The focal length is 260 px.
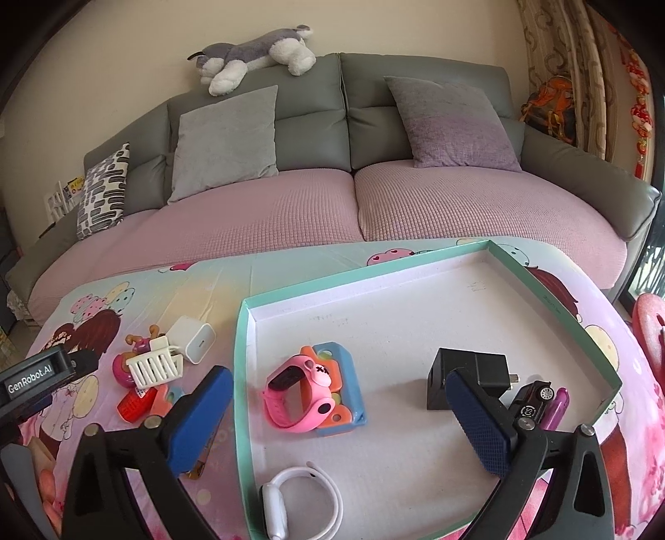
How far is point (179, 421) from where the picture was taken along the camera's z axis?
0.066 metres

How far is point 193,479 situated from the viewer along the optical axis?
135 millimetres

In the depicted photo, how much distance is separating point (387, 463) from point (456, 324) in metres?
0.137

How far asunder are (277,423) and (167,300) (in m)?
0.253

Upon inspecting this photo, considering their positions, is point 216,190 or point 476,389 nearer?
point 476,389

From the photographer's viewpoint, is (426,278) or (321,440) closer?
(321,440)

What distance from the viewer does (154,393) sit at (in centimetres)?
18.7

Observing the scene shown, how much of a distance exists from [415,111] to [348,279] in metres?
0.703

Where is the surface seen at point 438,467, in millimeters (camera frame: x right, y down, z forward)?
(67, 114, 130)

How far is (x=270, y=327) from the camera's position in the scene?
244 millimetres

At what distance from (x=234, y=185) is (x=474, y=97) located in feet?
2.871

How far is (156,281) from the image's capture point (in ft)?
1.113

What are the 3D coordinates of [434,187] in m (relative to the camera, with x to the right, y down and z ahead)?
(0.211, -0.228, 0.489)

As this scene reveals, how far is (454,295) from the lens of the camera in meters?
0.244

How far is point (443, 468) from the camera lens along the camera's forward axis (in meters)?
0.128

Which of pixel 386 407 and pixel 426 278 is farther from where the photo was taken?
pixel 426 278

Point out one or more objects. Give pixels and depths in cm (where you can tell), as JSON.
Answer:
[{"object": "purple pen", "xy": [557, 408]}, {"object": "plush dog", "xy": [253, 56]}, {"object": "pink watch", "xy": [297, 388]}, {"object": "orange-blue block", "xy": [347, 374], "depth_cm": 17.5}, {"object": "black charger", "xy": [490, 368], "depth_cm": 14.0}, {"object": "white watch", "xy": [299, 504], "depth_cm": 12.2}]

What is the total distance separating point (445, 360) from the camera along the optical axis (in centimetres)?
14.7
